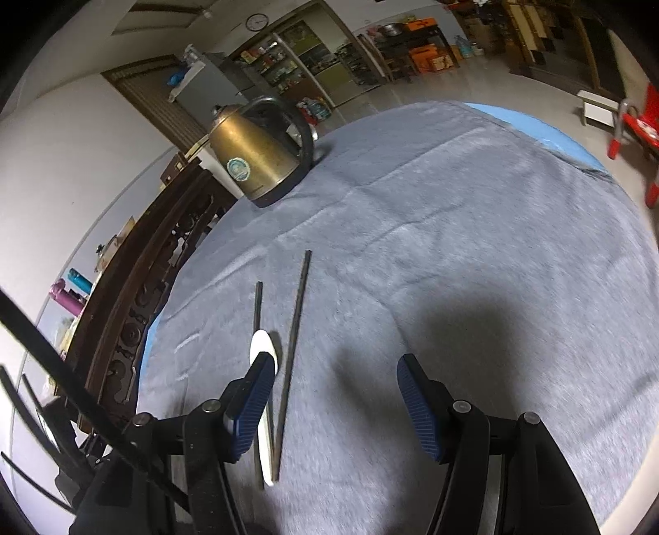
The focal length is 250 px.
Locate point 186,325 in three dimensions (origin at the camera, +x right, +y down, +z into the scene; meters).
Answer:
(-0.273, 0.067, 0.413)

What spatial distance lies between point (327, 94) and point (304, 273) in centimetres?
431.8

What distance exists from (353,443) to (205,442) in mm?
122

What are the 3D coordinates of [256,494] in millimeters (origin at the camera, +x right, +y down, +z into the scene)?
(-68, 182, 162)

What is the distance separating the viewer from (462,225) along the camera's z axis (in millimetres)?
199

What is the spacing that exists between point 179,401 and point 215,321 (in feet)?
0.47

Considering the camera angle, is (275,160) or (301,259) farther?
(275,160)

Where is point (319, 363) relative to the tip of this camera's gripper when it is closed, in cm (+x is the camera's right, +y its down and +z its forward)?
(-1.3, 2.6, 7.9)

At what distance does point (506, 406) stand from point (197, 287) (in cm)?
53.0

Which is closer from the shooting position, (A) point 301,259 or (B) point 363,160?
(A) point 301,259

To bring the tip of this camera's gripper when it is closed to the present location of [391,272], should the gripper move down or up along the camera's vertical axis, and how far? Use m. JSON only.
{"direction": "up", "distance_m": 0.052}

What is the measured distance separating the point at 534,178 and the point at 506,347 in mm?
172

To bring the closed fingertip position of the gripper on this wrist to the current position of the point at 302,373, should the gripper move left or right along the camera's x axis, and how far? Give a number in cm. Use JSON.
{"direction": "left", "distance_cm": 2.8}

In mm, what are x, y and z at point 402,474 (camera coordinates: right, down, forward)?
(43, 116, 123)

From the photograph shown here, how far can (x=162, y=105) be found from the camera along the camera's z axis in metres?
1.79

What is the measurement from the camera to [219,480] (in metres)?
0.05

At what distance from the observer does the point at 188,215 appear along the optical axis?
0.76 meters

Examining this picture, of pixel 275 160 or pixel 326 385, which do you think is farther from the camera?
pixel 275 160

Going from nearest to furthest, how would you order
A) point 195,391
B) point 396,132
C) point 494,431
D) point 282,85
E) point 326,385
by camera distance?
1. point 494,431
2. point 326,385
3. point 195,391
4. point 396,132
5. point 282,85

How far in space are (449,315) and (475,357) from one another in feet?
0.12

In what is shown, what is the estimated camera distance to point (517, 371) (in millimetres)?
119

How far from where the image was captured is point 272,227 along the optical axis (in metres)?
0.40

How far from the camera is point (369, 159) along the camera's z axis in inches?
14.07

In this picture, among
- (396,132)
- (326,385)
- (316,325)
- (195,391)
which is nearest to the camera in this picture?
(326,385)

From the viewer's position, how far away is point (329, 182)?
384mm

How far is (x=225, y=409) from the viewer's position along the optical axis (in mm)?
79

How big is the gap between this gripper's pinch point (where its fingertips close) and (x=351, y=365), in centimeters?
6.7
